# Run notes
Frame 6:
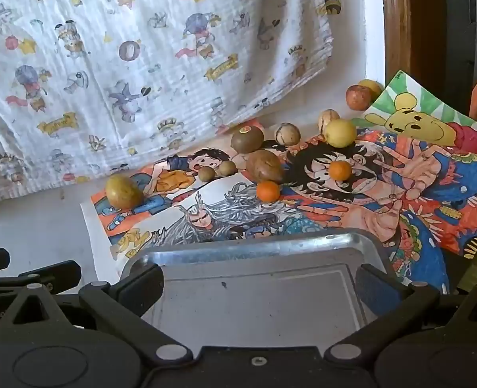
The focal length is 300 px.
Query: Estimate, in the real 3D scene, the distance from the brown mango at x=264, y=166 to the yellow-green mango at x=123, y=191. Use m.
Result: about 0.228 metres
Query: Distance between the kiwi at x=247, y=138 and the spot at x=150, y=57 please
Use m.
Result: about 0.231 metres
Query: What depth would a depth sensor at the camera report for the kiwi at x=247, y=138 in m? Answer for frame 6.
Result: about 0.548 metres
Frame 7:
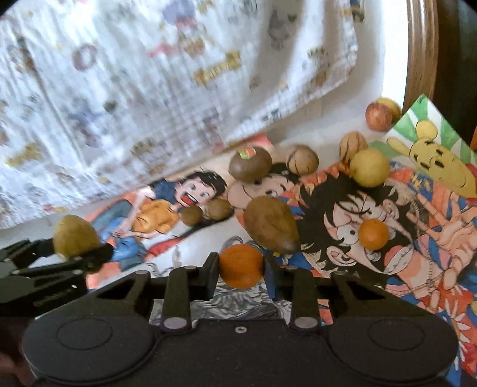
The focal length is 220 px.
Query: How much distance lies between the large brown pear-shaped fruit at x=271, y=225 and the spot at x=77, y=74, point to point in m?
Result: about 0.292 metres
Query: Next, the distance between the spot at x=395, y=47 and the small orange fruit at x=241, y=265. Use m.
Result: about 0.577 metres
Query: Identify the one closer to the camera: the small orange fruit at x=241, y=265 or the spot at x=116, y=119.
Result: the small orange fruit at x=241, y=265
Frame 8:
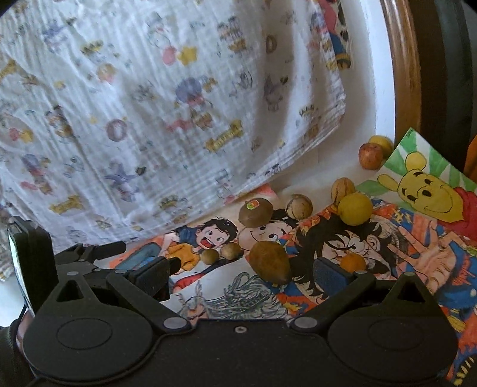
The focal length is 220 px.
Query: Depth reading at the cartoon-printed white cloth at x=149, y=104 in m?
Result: about 0.286 metres
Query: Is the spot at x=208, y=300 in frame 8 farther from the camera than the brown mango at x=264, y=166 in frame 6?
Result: no
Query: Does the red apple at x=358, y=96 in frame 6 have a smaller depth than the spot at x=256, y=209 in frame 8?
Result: no
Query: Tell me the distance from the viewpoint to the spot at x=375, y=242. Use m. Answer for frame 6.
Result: about 0.312 metres
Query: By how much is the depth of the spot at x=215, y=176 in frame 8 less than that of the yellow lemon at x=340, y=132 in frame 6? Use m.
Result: 0.128 metres
